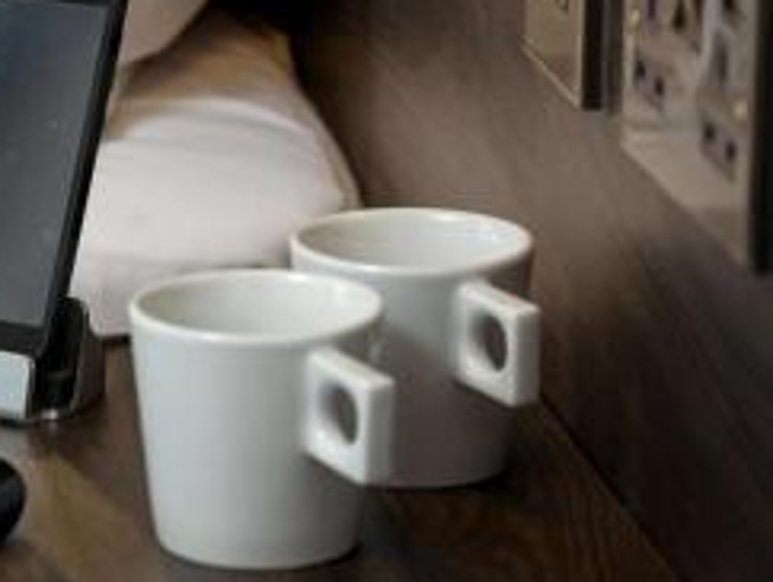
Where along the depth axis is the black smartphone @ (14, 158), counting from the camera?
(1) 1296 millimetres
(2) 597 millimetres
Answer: 1
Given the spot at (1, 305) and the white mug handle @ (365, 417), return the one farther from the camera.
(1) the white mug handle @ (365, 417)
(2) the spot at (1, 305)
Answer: 2
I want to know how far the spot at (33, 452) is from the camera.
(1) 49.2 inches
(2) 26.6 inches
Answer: 1
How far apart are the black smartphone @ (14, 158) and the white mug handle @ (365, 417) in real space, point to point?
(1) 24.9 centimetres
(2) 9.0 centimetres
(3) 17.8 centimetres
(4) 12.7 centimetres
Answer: 1
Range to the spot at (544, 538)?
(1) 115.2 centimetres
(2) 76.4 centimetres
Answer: 1
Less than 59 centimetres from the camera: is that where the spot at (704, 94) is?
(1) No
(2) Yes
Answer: 1
